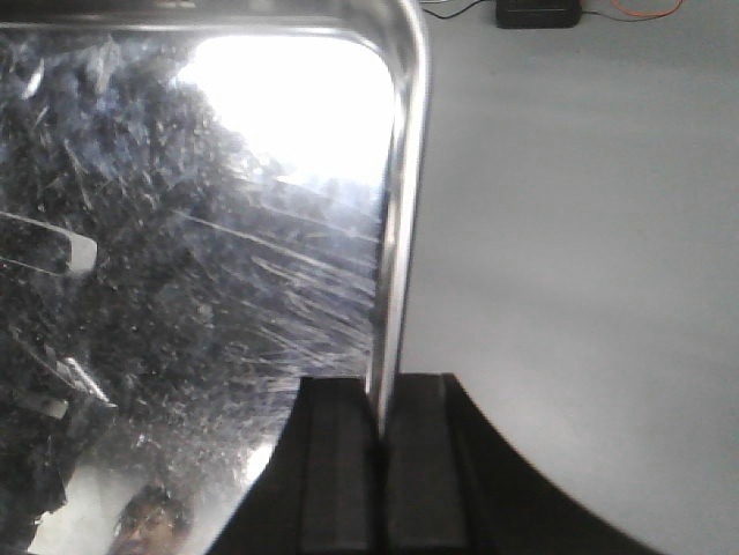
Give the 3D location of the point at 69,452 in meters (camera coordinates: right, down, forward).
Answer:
(-0.100, 0.064, 0.191)

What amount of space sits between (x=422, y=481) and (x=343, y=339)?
8.1 cm

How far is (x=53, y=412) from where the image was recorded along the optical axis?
7.47 inches

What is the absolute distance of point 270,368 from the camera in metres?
0.17

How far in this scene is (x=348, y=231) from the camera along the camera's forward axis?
167mm

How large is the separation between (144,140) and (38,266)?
60mm

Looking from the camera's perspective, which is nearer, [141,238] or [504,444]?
[504,444]

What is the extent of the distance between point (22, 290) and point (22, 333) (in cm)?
1.5

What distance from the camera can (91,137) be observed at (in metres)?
0.19

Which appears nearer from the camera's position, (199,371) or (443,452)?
(443,452)

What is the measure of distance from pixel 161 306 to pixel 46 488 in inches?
3.07

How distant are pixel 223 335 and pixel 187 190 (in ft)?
0.15

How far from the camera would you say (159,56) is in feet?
0.60

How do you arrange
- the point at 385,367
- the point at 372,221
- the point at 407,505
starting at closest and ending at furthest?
the point at 407,505 → the point at 385,367 → the point at 372,221

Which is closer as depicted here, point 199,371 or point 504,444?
point 504,444

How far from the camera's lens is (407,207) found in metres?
0.16

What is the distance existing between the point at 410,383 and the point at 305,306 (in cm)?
6.8

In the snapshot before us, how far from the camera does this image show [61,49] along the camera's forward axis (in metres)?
0.20

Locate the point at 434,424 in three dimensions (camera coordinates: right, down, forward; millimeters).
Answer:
(11, 29, 99)

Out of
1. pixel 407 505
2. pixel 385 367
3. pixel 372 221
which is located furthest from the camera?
pixel 372 221

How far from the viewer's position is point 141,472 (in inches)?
7.04

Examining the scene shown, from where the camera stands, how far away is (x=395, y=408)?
105mm

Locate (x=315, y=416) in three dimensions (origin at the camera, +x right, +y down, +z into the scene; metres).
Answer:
(-0.010, 0.029, 0.103)
